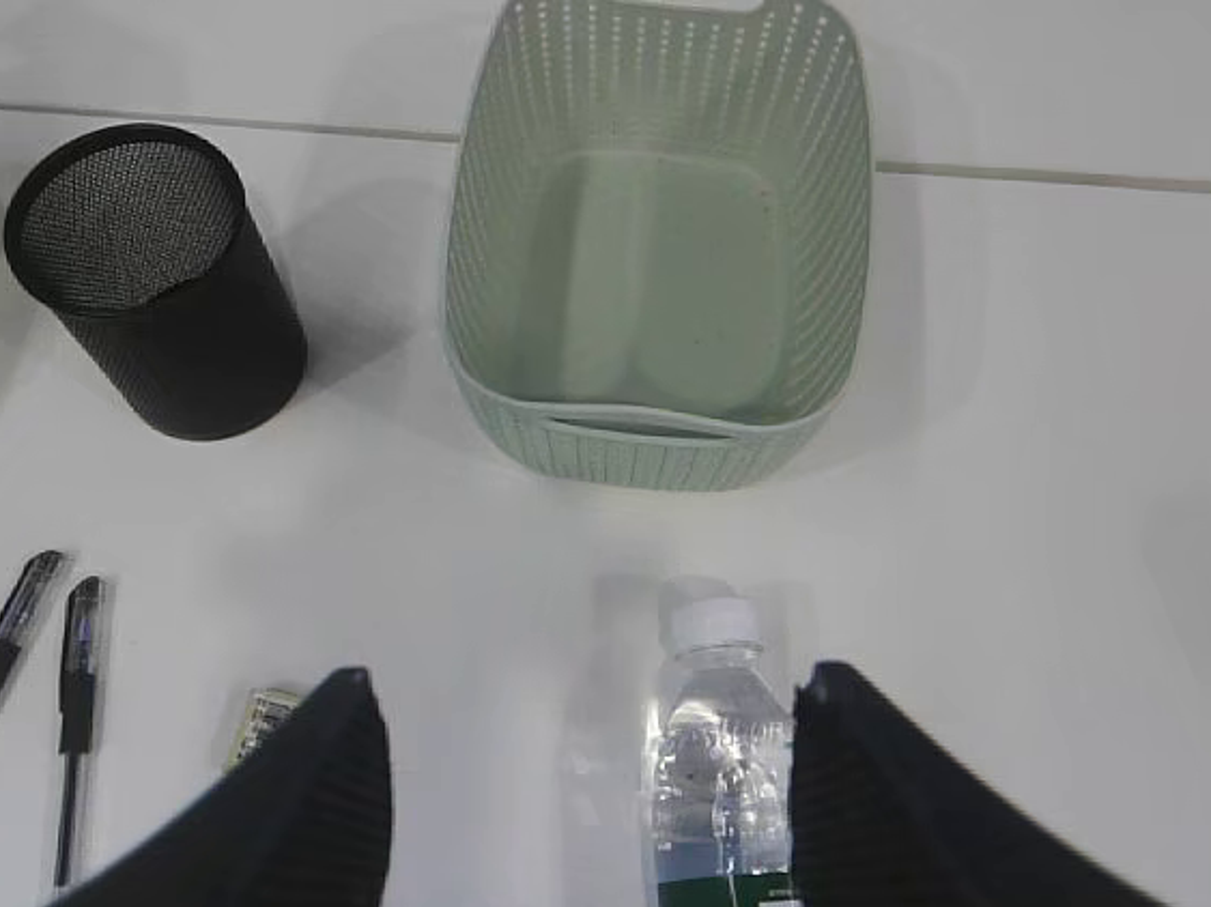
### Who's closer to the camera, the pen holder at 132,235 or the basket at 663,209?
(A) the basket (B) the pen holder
B

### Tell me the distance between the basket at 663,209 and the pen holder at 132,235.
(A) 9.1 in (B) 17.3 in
A

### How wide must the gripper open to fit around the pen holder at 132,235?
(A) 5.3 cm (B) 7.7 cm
B

